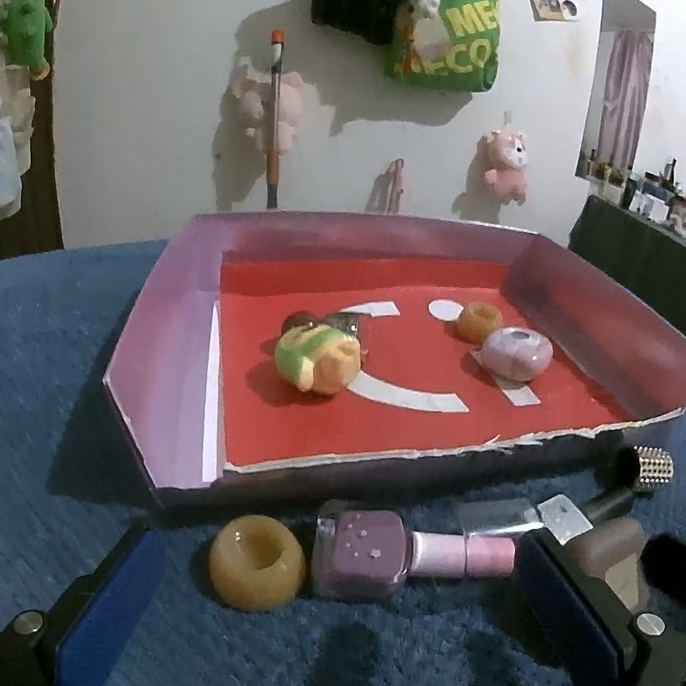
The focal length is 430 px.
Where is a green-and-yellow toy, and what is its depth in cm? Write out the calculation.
Position in the image: (315, 358)
Edges: (274, 359), (360, 359)
Size in pixels = 360 - 274 = 86 px
True size ~ 4.6 cm
Depth = focal length * true size / size in pixels = 430 * 4.6 / 86 = 23.0 cm
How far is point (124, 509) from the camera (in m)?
0.169
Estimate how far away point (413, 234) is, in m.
0.335
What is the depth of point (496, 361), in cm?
26.2
